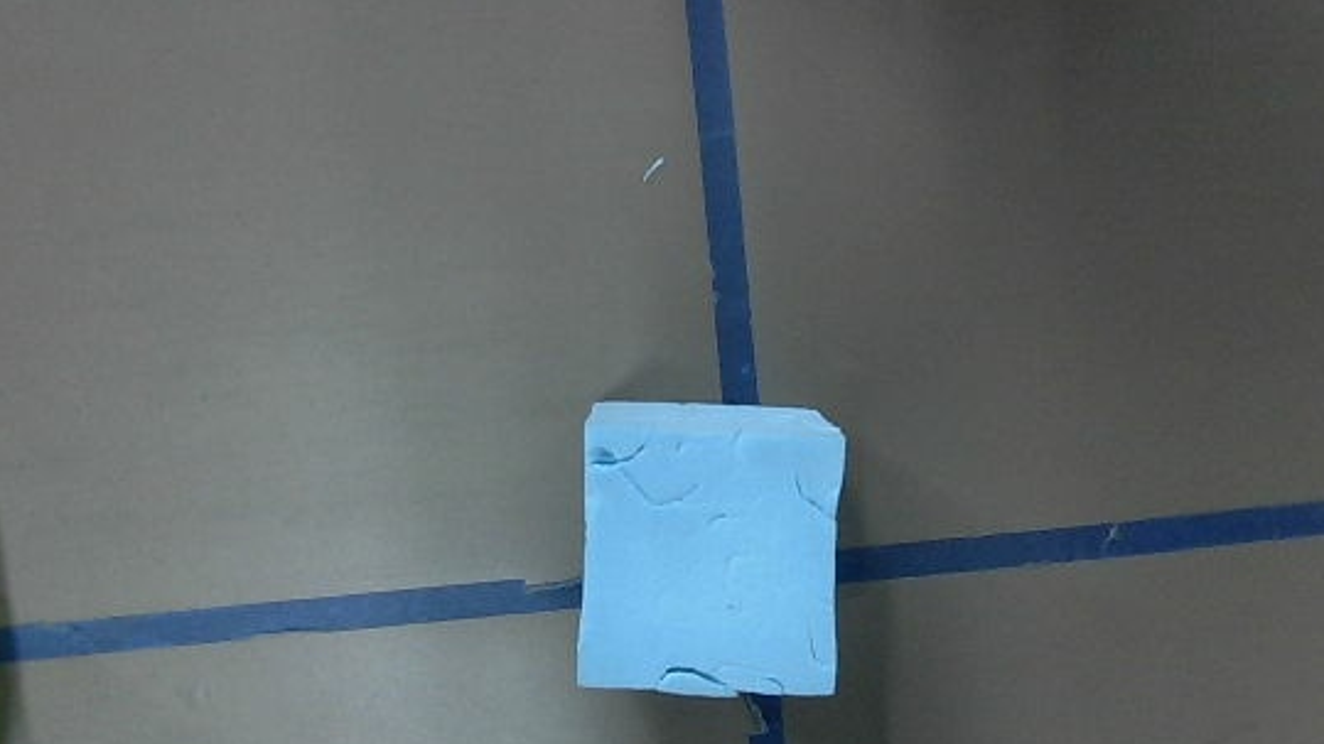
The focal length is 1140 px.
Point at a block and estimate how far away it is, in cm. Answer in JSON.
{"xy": [708, 497], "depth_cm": 25.4}
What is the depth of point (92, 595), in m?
0.32
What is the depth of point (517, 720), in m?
0.32
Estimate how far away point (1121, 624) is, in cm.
32.2
